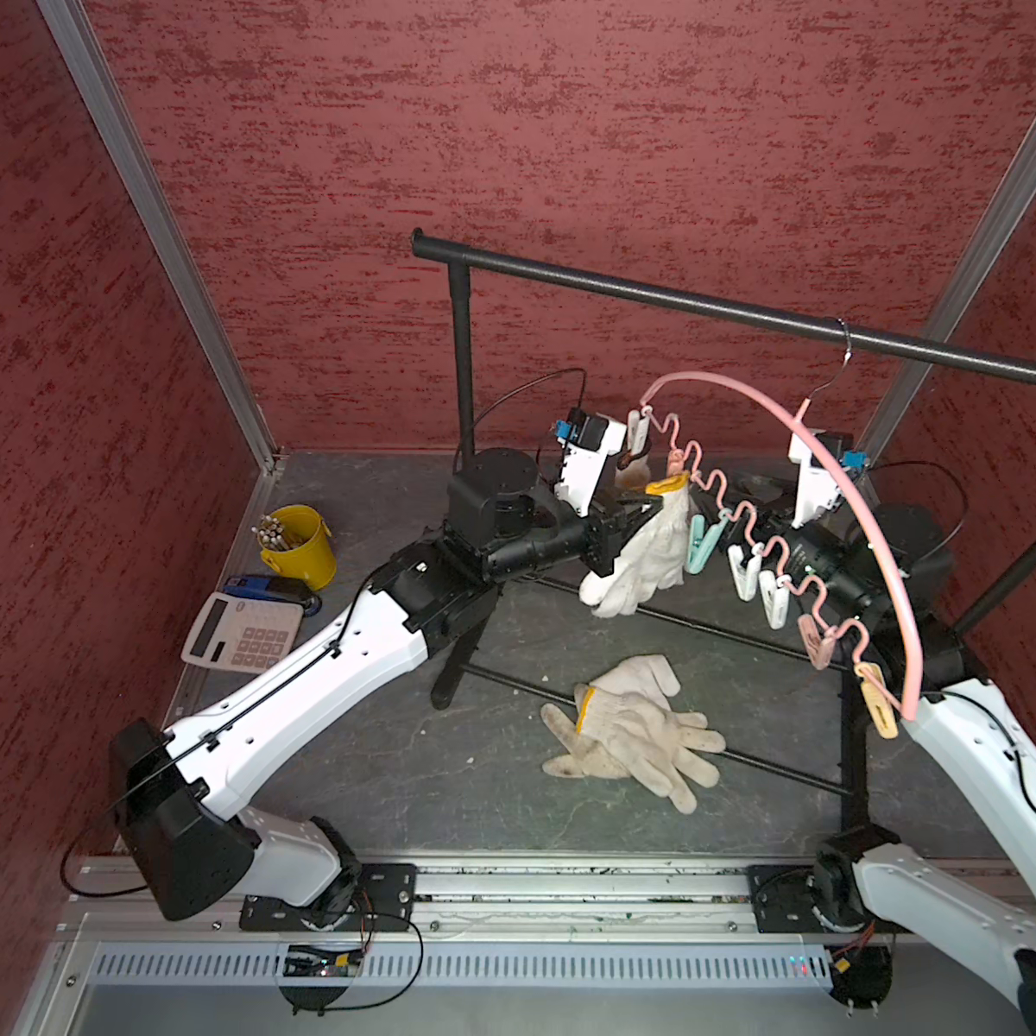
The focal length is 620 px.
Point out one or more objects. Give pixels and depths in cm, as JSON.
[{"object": "yellow cup", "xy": [293, 540], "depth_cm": 94.4}, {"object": "blue stapler", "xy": [279, 589], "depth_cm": 97.7}]
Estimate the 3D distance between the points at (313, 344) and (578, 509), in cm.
71.8
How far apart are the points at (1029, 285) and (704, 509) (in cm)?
63.1
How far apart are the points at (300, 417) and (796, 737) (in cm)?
101.6
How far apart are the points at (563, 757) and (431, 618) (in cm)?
47.0
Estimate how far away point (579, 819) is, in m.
0.817
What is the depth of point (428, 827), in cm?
81.0
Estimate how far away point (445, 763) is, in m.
0.860
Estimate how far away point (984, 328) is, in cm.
94.7
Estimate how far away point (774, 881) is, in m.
0.760
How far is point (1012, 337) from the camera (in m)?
0.891
